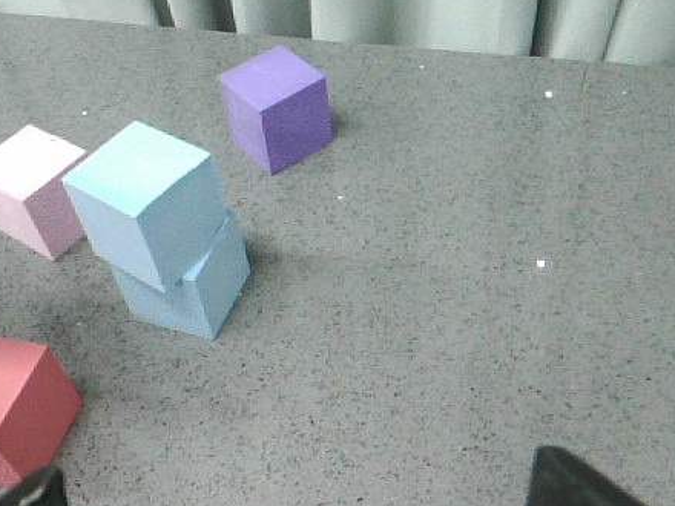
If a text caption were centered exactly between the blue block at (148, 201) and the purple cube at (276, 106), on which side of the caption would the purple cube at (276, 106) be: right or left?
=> Right.
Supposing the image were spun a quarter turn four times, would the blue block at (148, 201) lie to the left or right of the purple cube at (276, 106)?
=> Left.
